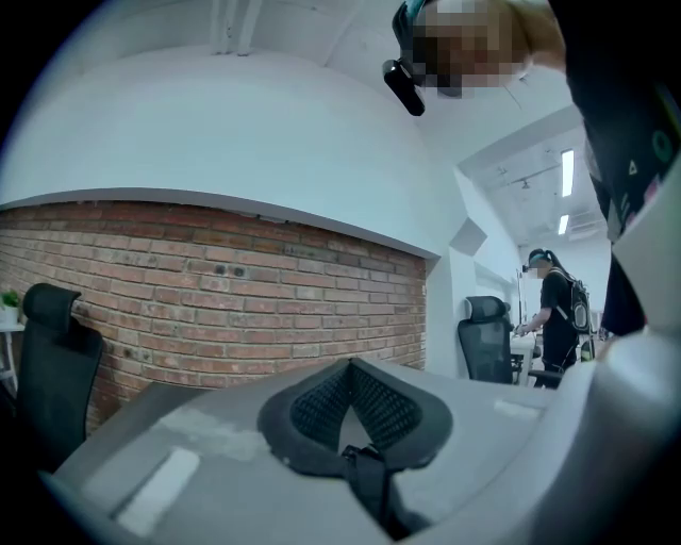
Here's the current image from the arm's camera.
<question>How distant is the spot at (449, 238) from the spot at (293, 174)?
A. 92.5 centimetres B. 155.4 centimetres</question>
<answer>A</answer>
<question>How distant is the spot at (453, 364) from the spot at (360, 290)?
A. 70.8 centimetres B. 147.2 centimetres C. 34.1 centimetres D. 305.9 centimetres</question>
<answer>A</answer>
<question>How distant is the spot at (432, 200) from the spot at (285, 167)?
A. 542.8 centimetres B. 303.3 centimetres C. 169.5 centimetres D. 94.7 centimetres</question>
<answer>D</answer>
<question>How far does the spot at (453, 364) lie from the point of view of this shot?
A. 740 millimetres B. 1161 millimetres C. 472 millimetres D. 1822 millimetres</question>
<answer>A</answer>
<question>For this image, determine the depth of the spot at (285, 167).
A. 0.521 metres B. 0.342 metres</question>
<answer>A</answer>
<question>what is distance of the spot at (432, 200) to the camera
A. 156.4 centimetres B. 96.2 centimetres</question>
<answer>B</answer>
